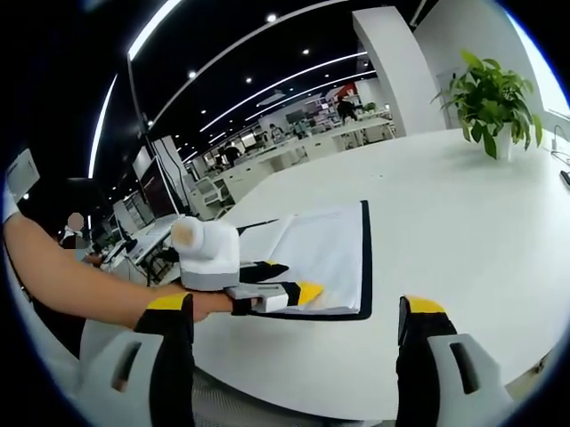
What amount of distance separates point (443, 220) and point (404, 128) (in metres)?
2.62

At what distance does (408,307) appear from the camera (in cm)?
7.8

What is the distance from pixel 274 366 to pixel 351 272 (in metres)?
0.17

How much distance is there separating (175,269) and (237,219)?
0.32 m

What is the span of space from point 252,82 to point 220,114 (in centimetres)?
150.4

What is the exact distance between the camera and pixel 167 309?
0.07 metres

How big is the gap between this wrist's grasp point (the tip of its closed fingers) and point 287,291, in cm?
9.7

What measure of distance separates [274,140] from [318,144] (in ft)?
12.11

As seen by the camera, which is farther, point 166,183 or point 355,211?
point 166,183

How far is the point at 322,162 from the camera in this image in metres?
1.02

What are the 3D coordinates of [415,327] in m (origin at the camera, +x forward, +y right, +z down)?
(0.062, 0.056, 0.051)

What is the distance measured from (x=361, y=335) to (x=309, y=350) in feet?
0.21

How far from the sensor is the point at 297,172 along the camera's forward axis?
1.05m

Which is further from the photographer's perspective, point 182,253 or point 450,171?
point 450,171

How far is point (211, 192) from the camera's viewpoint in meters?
3.25

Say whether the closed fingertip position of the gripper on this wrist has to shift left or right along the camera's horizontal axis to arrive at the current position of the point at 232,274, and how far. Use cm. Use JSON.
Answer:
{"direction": "left", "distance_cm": 6.7}

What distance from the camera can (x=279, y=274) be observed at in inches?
12.22

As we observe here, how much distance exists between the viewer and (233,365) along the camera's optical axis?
0.20 metres

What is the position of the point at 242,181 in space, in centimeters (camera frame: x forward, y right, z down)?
(288.6, -79.5, -57.1)

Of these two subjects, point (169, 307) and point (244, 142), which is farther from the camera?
point (244, 142)

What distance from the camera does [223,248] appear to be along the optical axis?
181 millimetres

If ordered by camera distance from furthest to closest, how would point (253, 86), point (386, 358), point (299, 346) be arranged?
point (253, 86) → point (299, 346) → point (386, 358)

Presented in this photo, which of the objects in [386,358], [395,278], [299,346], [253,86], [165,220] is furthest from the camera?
[253,86]

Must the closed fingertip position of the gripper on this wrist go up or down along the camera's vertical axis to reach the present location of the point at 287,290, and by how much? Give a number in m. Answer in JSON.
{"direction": "down", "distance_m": 0.028}

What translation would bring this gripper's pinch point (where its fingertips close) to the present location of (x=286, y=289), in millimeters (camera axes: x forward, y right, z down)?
(95, -12, 27)

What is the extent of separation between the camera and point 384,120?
2170 mm

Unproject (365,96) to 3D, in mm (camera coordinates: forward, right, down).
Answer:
(5284, 2577, -4294)
